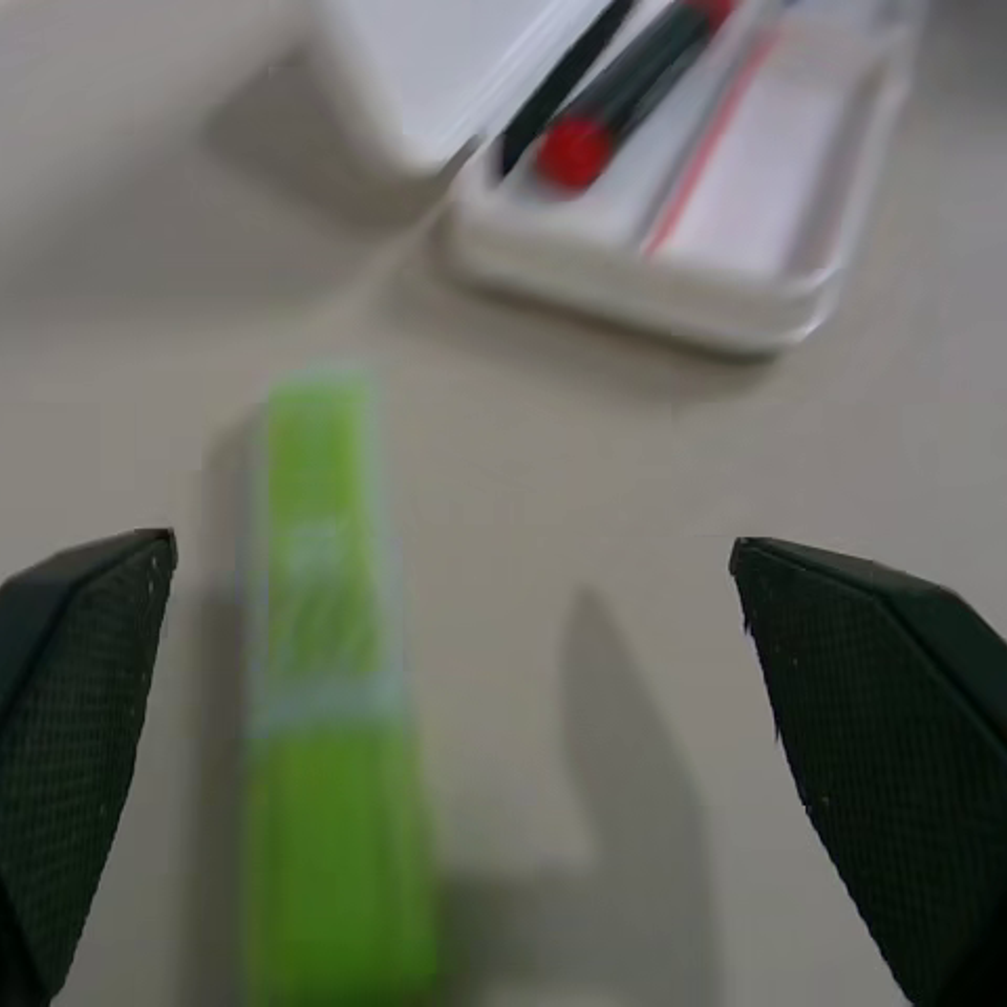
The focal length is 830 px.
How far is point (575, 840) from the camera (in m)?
0.12
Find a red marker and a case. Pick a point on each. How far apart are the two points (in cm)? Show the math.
Red marker: pixel (582, 141), depth: about 20.8 cm
Case: pixel (712, 240), depth: about 20.7 cm
Difference across the image: about 4.1 cm
Depth difference = 20.8 - 20.7 = 0.1 cm
Total distance = sqrt(difference across the image^2 + depth difference^2) = sqrt(4.1^2 + 0.1^2) = 4.1 cm
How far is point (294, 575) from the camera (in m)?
0.13
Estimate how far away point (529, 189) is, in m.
0.22
